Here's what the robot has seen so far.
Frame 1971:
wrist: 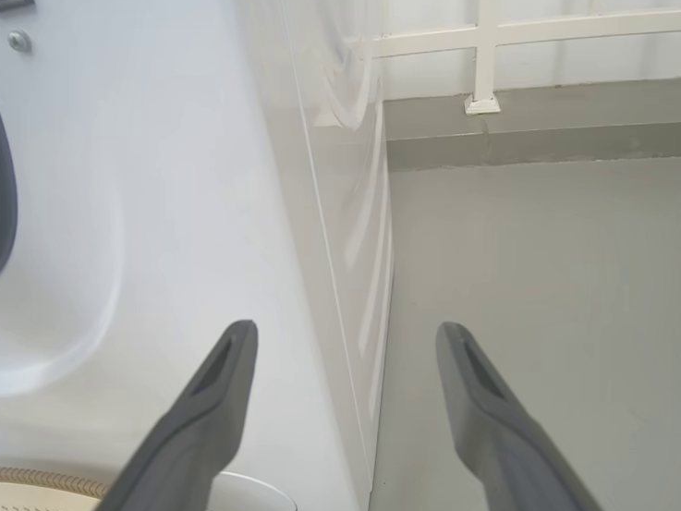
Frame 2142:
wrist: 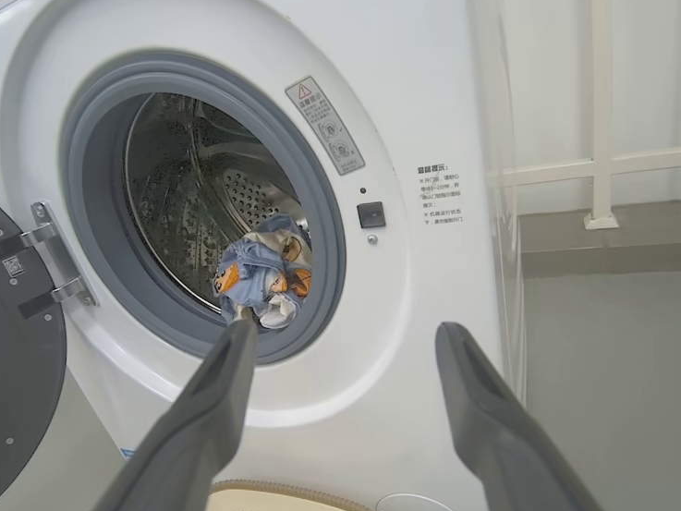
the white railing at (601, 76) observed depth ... 1.044 meters
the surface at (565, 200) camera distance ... 1.230 meters
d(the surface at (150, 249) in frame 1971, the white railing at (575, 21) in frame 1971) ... 0.992 meters
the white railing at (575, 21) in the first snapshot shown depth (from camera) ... 0.914 meters
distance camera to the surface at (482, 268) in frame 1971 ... 0.716 meters
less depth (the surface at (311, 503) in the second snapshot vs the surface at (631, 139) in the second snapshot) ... the surface at (311, 503) in the second snapshot
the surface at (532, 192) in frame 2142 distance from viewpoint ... 1.252 meters
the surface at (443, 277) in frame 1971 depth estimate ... 0.707 meters
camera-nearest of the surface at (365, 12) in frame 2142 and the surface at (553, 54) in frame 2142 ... the surface at (365, 12) in frame 2142
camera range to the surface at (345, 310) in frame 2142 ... 0.440 meters
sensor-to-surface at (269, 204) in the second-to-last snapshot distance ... 0.189 meters
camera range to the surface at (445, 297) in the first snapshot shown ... 0.672 meters
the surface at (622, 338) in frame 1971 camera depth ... 0.568 meters
